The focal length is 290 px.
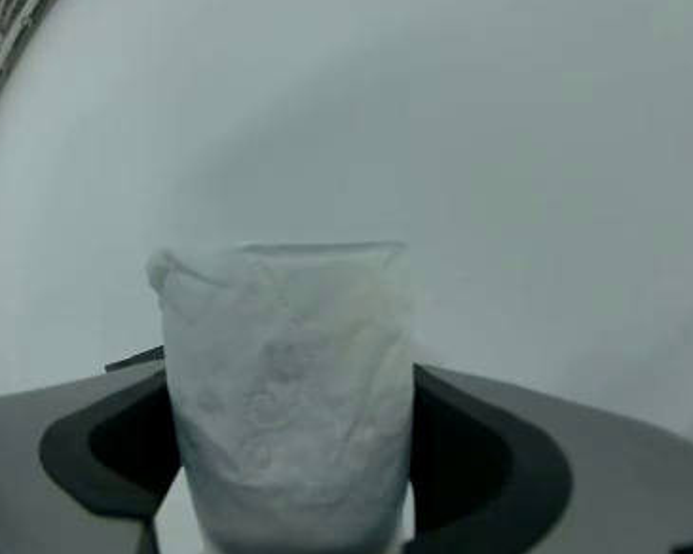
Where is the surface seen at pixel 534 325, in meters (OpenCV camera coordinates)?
(0.143, 0.040, 0.210)

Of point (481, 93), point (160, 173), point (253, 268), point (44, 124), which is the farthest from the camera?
point (44, 124)

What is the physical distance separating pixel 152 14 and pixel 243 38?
0.875 feet

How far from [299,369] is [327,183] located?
196mm

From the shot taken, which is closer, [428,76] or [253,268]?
[253,268]

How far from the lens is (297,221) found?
251mm

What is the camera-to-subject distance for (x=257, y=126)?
9.93 inches

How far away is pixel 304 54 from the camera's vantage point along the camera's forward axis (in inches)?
9.14

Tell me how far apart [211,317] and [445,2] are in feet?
1.034

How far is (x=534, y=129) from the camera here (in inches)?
7.56

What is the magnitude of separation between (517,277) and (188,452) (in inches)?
8.90

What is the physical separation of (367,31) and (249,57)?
136 millimetres

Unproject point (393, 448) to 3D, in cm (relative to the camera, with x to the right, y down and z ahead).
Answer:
(1.6, 5.5, 8.9)

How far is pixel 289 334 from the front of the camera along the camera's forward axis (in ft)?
0.250

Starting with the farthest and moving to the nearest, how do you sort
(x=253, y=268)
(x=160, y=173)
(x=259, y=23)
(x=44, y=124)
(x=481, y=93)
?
(x=44, y=124)
(x=160, y=173)
(x=259, y=23)
(x=481, y=93)
(x=253, y=268)

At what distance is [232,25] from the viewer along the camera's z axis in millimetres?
250

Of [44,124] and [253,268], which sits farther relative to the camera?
[44,124]

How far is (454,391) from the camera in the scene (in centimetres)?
8.4

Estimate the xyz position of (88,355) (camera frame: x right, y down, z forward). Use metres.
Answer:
(-0.422, 0.156, 0.370)

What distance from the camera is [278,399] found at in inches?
2.95

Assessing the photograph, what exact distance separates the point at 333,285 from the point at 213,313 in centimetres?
3.4

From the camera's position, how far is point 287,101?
0.242 metres
